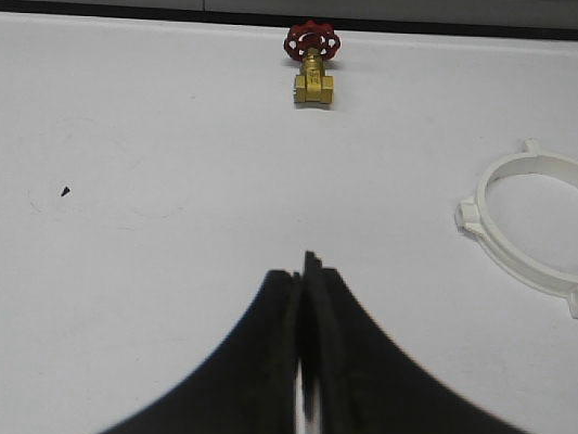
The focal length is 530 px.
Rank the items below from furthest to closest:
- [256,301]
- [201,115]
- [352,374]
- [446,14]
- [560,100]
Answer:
[446,14]
[560,100]
[201,115]
[256,301]
[352,374]

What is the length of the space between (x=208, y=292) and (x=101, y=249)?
82 mm

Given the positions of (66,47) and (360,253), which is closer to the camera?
(360,253)

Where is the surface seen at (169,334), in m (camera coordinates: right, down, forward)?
(-0.074, 0.073, 0.338)

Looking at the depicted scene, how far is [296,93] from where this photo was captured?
463mm

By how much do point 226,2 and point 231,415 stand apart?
530mm

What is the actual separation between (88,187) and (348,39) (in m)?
0.299

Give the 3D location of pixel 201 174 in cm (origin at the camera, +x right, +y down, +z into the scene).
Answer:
(-6.9, -3.4, 41.8)

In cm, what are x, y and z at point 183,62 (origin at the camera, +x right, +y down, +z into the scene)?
(-10.0, -14.7, 50.0)

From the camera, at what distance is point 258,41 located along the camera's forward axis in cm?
52.6

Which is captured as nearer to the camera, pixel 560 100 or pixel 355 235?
pixel 355 235

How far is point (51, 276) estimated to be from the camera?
0.358 m

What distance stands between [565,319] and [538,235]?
6.8cm

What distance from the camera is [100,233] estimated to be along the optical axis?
14.93 inches

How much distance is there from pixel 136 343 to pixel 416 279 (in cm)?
18.9

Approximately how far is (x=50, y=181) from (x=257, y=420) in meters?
0.384

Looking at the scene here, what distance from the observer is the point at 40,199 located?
394mm

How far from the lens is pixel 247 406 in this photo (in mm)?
70

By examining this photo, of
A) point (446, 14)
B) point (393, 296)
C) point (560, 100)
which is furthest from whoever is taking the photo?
point (446, 14)

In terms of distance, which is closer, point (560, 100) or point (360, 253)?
point (360, 253)

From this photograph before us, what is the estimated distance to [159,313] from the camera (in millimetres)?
347

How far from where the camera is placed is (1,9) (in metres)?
0.532

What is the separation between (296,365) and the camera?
9.6 cm
